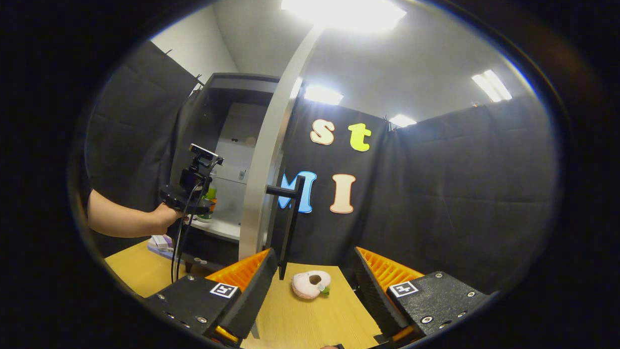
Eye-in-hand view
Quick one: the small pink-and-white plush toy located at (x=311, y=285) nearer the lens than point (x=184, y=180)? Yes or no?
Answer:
No.
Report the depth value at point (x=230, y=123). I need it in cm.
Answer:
70.6 cm.
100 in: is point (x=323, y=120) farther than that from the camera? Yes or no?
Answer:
No.
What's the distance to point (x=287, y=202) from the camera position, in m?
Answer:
0.873 m.
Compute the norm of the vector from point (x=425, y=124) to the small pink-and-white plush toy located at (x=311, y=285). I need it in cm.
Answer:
122.2 cm.
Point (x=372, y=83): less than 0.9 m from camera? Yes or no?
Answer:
No.
